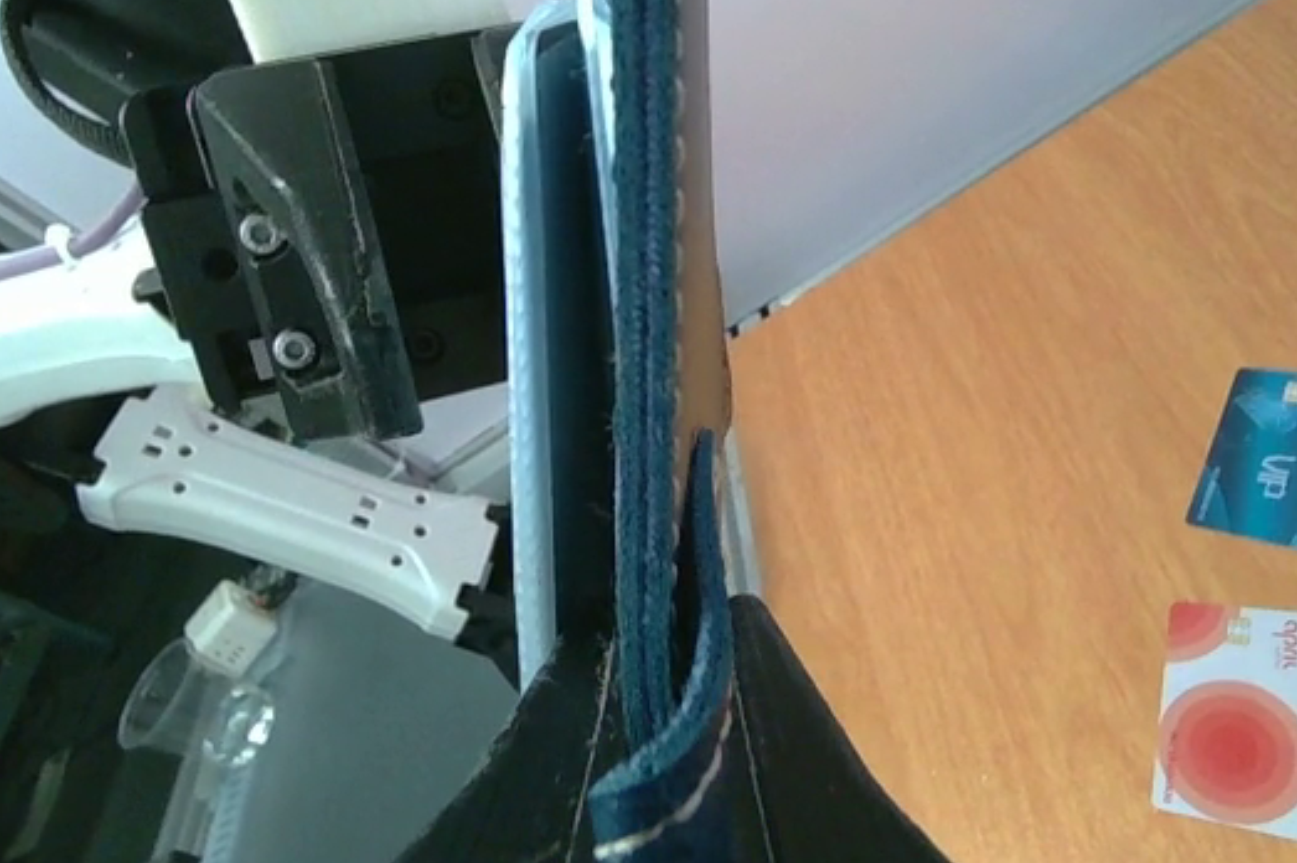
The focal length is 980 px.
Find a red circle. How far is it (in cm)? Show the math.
Position in the image: (1236, 747)
Endpoints: (1233, 683), (1233, 822)
Size in pixels = 822 - 683 = 139 px
True size: about 5.1 cm
Depth = focal length * true size / size in pixels = 980 * 5.1 / 139 = 36.0 cm
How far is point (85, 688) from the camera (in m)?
2.975
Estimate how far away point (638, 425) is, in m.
0.071
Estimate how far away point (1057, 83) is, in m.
0.710
